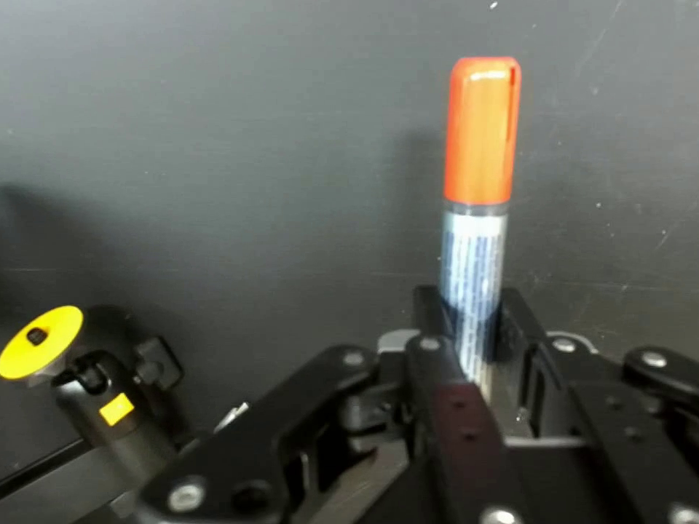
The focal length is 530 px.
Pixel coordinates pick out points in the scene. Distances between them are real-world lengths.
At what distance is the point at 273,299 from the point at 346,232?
45 millimetres

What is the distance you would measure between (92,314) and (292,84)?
136 mm

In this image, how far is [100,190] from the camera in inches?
8.70

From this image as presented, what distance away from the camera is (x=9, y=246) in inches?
9.22

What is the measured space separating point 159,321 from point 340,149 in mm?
113

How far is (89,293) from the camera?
0.786 ft

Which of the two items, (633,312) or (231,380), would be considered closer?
(633,312)

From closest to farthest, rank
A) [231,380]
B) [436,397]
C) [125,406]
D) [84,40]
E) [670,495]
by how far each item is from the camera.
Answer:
1. [670,495]
2. [436,397]
3. [84,40]
4. [125,406]
5. [231,380]

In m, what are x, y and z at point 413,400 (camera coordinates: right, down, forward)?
(0.013, 0.029, 0.111)

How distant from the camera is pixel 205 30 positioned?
195 mm

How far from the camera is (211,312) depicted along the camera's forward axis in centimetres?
23.7

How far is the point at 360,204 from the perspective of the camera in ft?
0.70

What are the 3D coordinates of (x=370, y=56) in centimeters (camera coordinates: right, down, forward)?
(0.8, -7.4, 19.3)

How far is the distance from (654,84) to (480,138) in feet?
0.31

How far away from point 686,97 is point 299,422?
182 mm

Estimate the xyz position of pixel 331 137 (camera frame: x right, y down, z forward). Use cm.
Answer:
(-0.7, -4.7, 20.4)

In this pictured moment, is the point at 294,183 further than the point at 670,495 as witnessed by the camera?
Yes

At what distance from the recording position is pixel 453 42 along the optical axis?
0.19m

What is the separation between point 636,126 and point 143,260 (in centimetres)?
20.3

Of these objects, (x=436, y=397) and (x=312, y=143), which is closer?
(x=436, y=397)

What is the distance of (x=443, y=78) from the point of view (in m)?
0.19

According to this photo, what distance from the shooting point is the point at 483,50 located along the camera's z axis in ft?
0.62

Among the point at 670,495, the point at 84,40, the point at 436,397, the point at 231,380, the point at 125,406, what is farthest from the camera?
the point at 231,380
